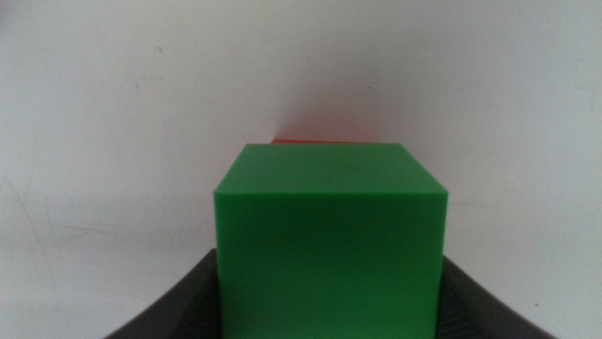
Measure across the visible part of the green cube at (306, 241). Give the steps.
Real size ≈ 5.3 cm
Edge pixels: (216, 241), (443, 241)
Size in pixels = 443 − 216 = 227 px
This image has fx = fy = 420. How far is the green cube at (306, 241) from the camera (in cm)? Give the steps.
Distance from the camera = focal length × real size / size in pixels = 420 × 5.3 / 227 = 9.8 cm
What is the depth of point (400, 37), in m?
0.182
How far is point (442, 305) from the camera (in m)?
0.099
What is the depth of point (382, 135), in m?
0.191
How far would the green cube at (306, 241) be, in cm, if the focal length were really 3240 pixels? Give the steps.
Distance from the camera = focal length × real size / size in pixels = 3240 × 5.3 / 227 = 75.6 cm
